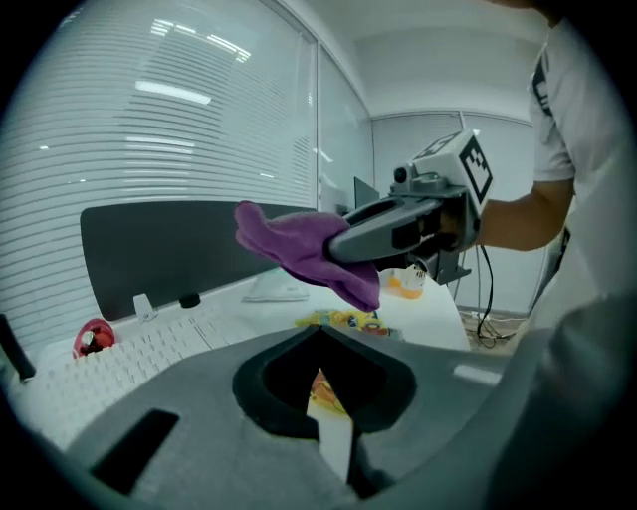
**The spot at pixel (207, 139) vs the cloth at (299, 244), which is nearer the lens?**
The cloth at (299, 244).

**Measure how much further back the spot at pixel (435, 304) is relative to the spot at pixel (387, 207). [mm]**
Roughly 158 millimetres.

**distance from camera to the spot at pixel (423, 137)? [mm]**
Roughly 1283 millimetres.

**Determine whether the spot at pixel (314, 322) is positioned at a distance of less than 200 millimetres from the camera. Answer yes or no.**
No.

**Tell me if the spot at pixel (277, 319) is beyond 400 millimetres from the camera. Answer yes or no.**
No.

